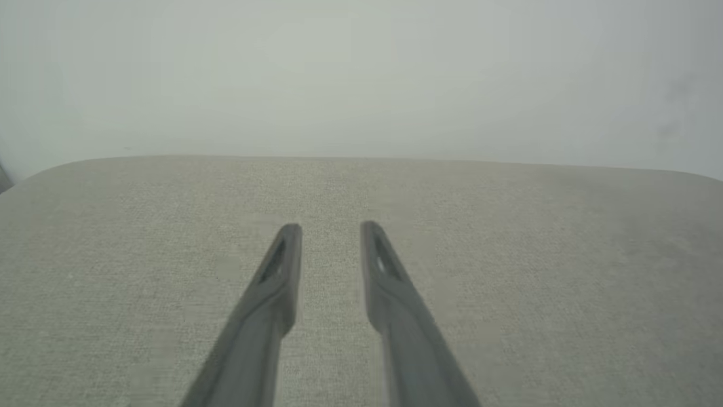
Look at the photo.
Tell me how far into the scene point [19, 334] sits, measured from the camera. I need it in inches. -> Roughly 8 in from the viewpoint.
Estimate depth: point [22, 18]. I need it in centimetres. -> Its depth is about 50 cm.
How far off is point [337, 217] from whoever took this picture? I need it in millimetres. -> About 337 mm.
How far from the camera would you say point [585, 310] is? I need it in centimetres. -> Point [585, 310] sits about 26 cm away.
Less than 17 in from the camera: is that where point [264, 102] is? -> no
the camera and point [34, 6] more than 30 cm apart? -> yes
